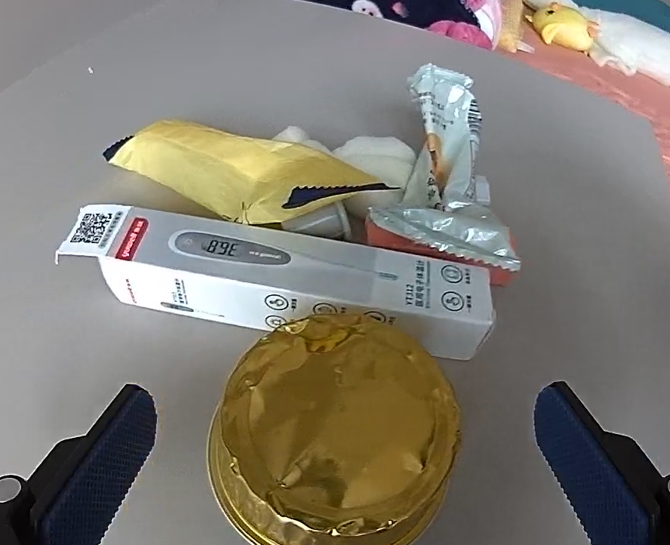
Input: how far away is the surface at <403, 35> from the surface at <317, 337>
(a) 0.334 meters (b) 0.695 meters (c) 0.161 meters (d) 1.445 meters
Output: (a) 0.334 meters
Input: Estimate the distance between the camera and the surface at <70, 500>.
(a) 0.036 meters (b) 0.067 meters (c) 0.020 meters
Output: (b) 0.067 meters
Input: Which is more close to camera, the surface at <539, 65> or the surface at <403, 35>?
(a) the surface at <403, 35> (b) the surface at <539, 65>
Output: (a) the surface at <403, 35>
Input: I want to know how far the surface at <445, 165> is from the camera.
(a) 0.204 meters (b) 0.356 meters (c) 0.067 meters (d) 0.117 meters
Output: (a) 0.204 meters
